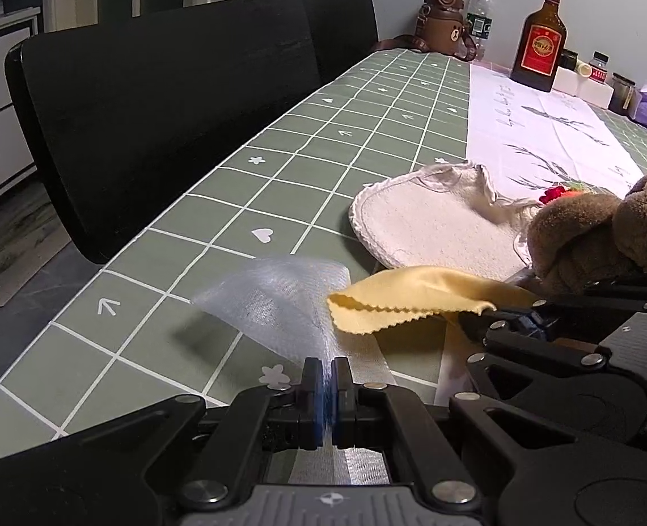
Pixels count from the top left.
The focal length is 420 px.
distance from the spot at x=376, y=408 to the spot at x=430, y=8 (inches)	38
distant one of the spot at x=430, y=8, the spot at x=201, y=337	spot at x=430, y=8
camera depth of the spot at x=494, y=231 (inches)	12
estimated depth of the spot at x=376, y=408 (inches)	4
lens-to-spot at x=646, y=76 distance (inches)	31
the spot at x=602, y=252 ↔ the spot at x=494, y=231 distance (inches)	5
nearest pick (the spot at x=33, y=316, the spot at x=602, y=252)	spot at x=602, y=252
